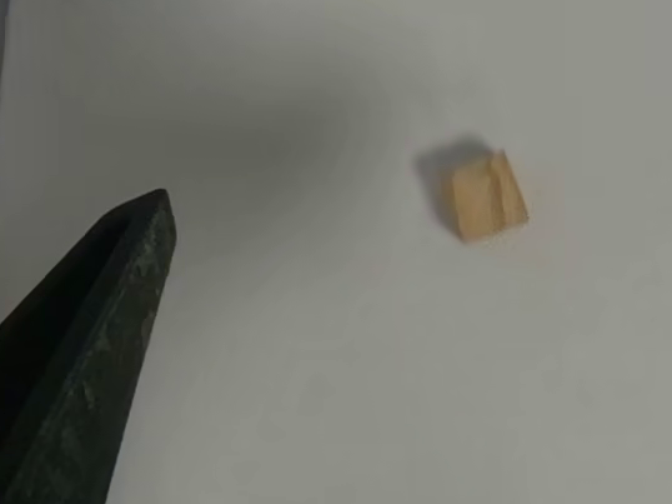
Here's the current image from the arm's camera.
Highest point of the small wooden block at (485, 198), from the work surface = 2.7 cm
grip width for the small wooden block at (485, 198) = 2.4 cm
